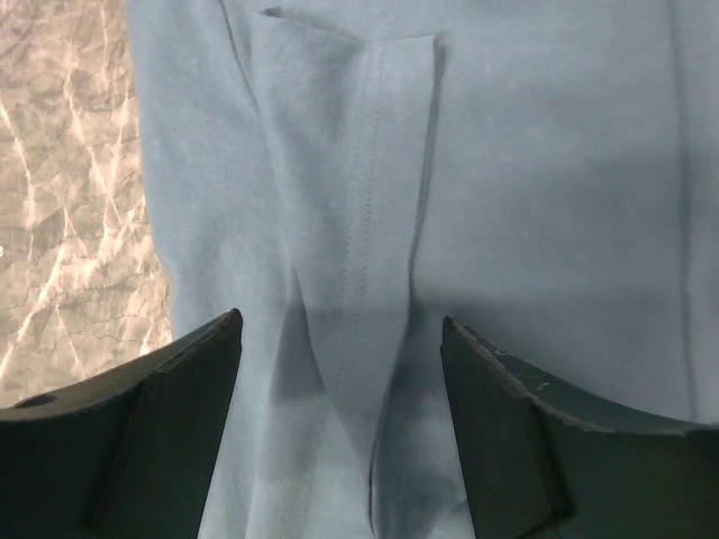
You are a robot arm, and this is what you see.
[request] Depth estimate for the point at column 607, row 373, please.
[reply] 0.143 m
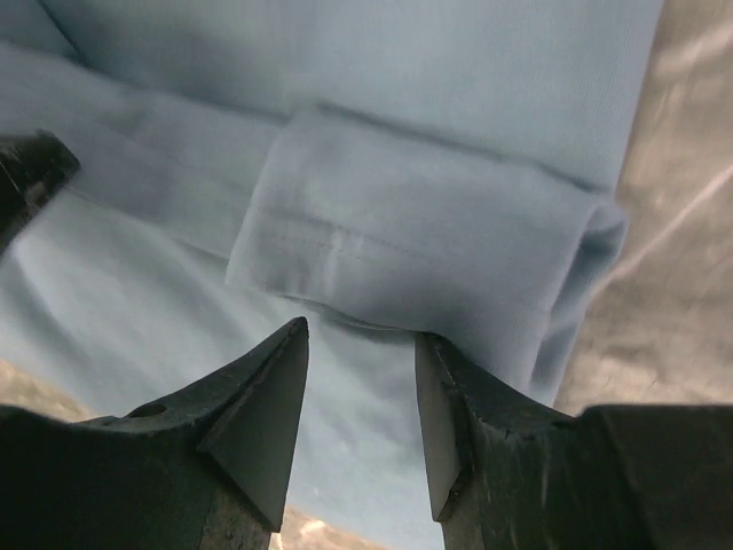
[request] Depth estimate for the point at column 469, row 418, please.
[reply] 0.072 m
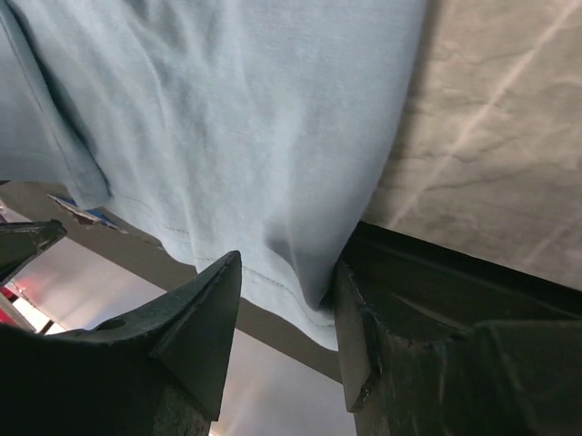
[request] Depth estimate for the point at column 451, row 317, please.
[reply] 0.135 m
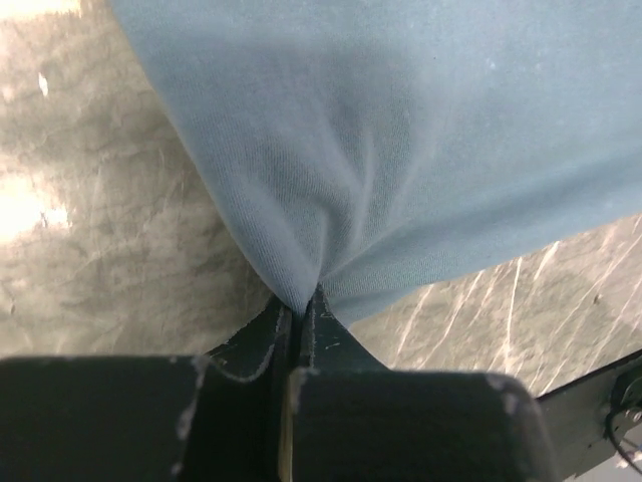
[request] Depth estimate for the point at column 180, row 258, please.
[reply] 0.131 m
